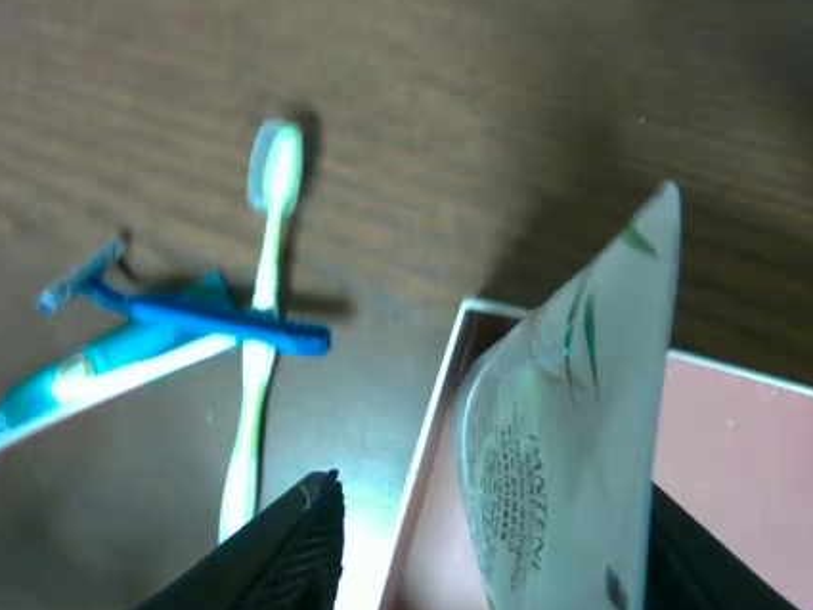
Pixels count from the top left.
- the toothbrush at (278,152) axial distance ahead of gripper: 18.5 cm
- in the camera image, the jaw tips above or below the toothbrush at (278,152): below
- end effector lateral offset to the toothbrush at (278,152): left 8.2 cm
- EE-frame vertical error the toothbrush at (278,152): up 2.0 cm
